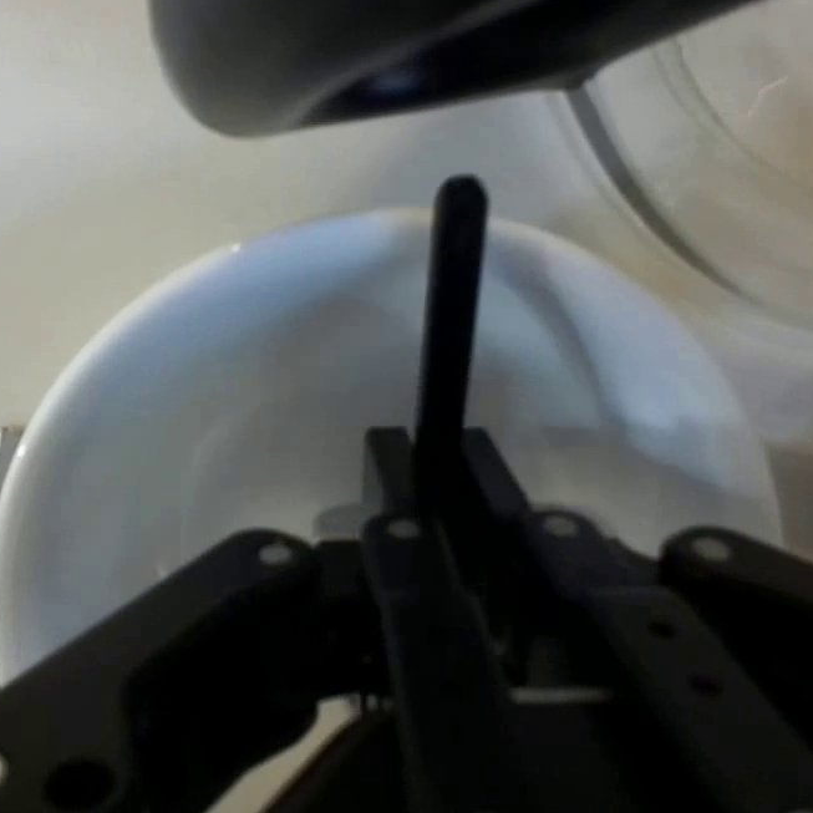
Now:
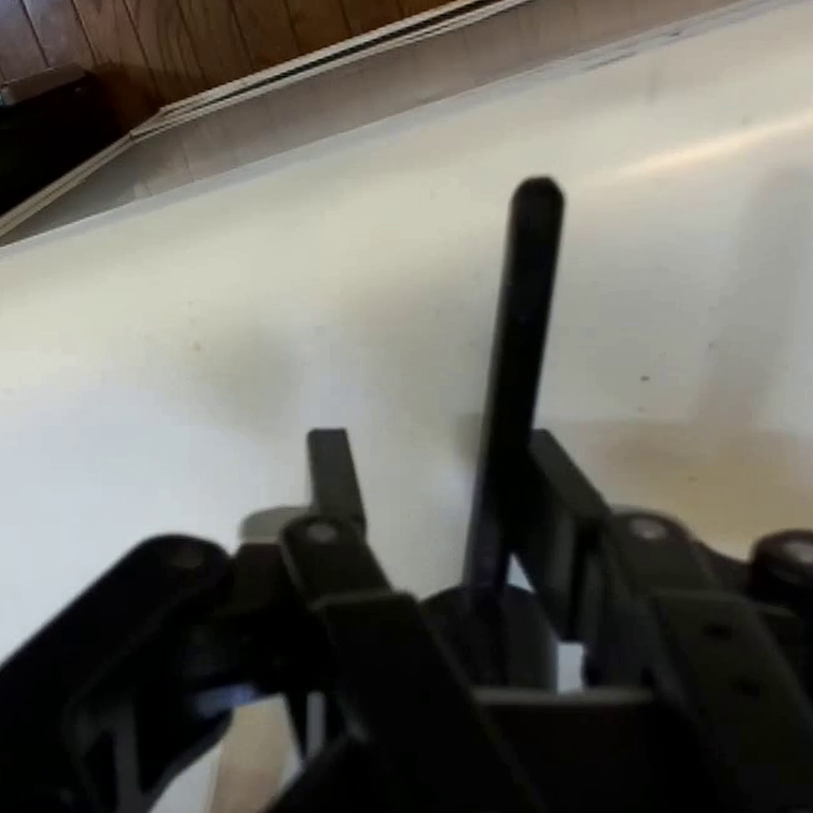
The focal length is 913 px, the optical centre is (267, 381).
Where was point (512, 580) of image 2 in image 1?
moved
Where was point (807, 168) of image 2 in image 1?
out of view
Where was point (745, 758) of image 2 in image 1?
on the gripper
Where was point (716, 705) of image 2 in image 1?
on the gripper
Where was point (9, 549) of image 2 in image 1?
out of view
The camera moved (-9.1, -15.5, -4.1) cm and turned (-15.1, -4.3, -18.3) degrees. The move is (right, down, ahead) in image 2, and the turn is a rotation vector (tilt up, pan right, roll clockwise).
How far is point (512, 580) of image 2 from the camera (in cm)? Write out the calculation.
Match in image 1: it moved, so can't triangulate
Estimated depth: about 16.9 cm
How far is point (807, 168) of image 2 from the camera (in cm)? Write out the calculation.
Match in image 1: out of view, so can't triangulate
Estimated depth: about 14.6 cm
